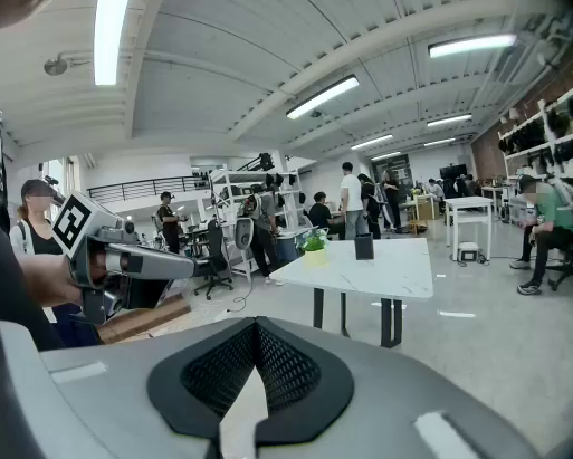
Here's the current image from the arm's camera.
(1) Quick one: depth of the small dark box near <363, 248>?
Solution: Relative to the camera, the small dark box near <363, 248> sits at a depth of 0.84 metres.
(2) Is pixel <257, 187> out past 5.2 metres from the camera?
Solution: Nope.
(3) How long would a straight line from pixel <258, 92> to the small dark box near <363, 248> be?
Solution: The actual distance between pixel <258, 92> and the small dark box near <363, 248> is close to 2.73 metres.
